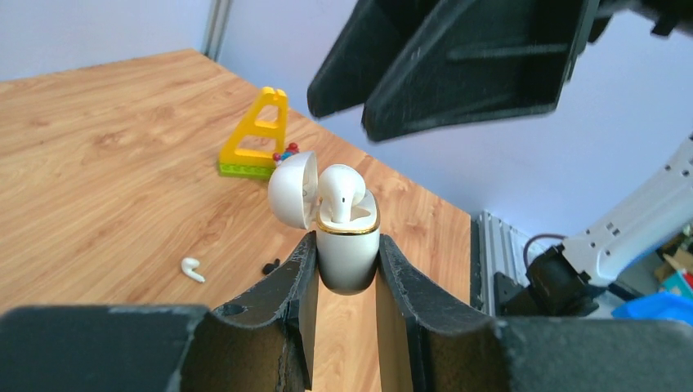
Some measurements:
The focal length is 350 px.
[INFO] true width of the white earbud located at (340, 183): 0.016m.
